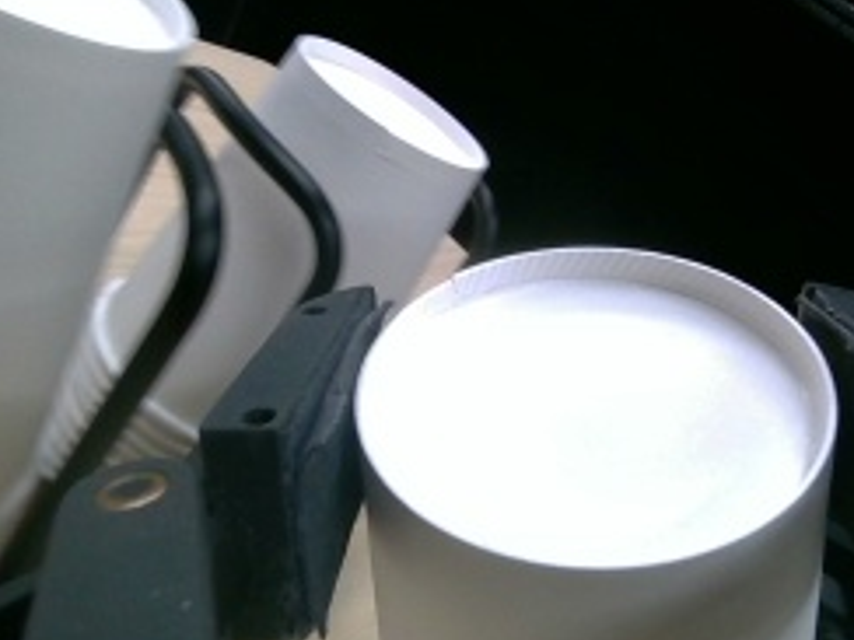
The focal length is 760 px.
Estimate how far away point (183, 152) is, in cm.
13.1
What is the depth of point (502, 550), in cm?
7.2
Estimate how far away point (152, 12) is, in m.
0.110
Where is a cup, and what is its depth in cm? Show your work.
Pixel: (596, 452)
Endpoints: (369, 480), (827, 480)
Span in the image = 827 - 369 = 458 px
Physical span ≈ 4.8 cm
Depth = focal length * physical span / span in the image = 760 * 4.8 / 458 = 8.0 cm
